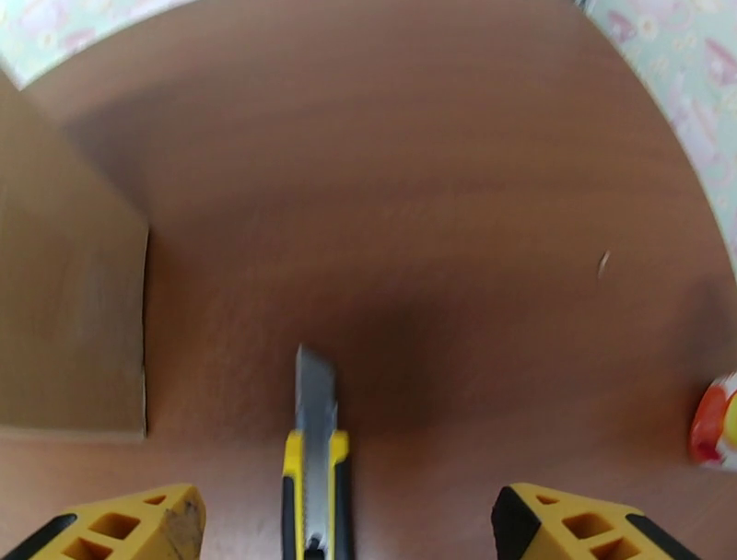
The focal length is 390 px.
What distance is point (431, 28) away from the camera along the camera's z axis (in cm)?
26.3

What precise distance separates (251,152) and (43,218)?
14.5 cm

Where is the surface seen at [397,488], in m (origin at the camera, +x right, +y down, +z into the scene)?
(0.020, 0.087, 0.173)

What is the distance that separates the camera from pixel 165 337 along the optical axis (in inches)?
7.74

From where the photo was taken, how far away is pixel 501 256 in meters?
0.203

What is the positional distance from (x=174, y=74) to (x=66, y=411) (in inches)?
11.24

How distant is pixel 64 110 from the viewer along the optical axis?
26.5 cm

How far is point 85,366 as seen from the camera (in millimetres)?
137

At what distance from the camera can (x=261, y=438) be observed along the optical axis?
0.595 feet

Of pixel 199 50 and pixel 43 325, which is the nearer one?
pixel 43 325

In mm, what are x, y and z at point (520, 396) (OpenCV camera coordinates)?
(85, 45, 182)

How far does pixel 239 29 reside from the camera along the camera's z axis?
10.73 inches

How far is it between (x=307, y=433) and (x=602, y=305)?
181mm

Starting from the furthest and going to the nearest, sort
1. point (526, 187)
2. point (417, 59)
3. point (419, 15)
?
1. point (419, 15)
2. point (417, 59)
3. point (526, 187)

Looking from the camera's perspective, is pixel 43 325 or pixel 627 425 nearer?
pixel 43 325

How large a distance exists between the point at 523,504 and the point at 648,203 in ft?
0.846

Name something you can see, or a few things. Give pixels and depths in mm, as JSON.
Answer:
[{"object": "yellow-and-black utility knife", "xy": [314, 461], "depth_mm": 173}]

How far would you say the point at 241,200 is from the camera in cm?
21.8
